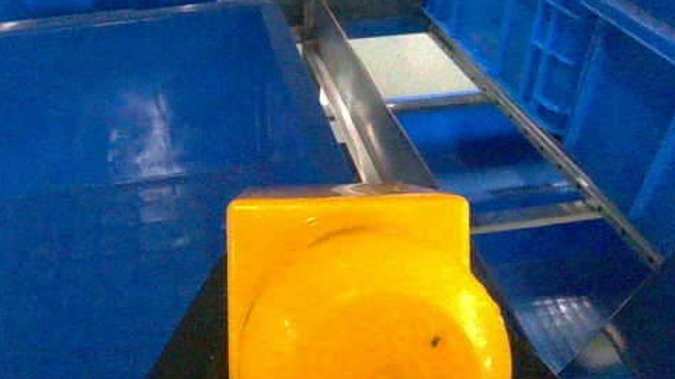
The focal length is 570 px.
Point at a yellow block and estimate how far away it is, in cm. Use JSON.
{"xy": [368, 341], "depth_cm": 5.9}
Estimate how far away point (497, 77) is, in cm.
72.4
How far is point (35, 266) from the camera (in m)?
0.474
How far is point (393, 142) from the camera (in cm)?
64.9
